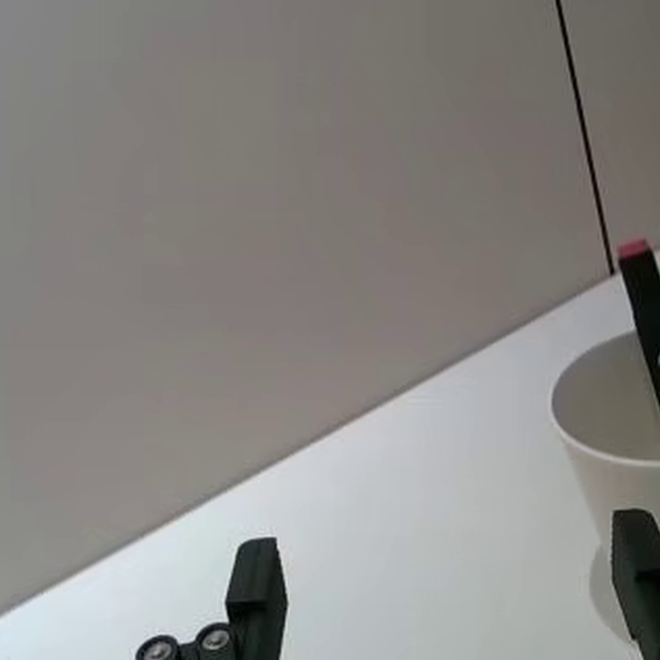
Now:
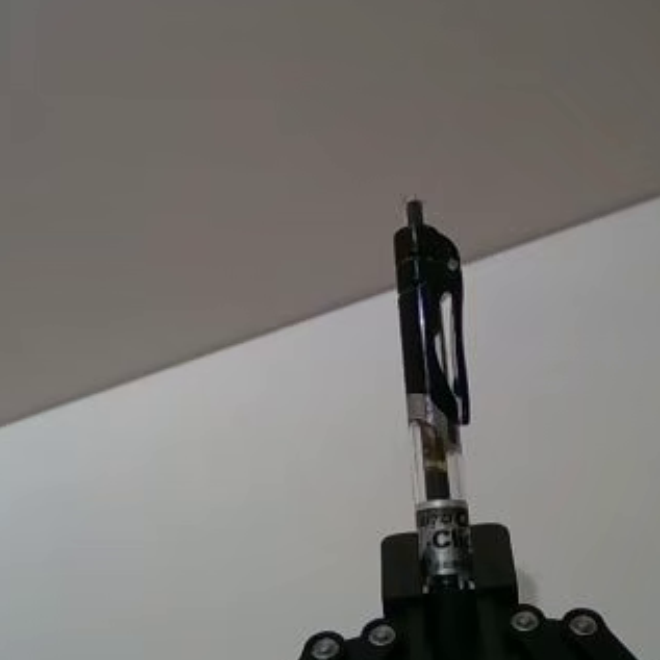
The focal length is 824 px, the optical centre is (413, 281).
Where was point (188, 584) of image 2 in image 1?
out of view
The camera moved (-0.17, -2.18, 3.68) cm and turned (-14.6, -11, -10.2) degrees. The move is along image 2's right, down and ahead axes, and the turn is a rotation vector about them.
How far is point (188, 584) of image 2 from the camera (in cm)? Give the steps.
Match in image 1: out of view, so can't triangulate
Depth by eye ≈ 33.6 cm
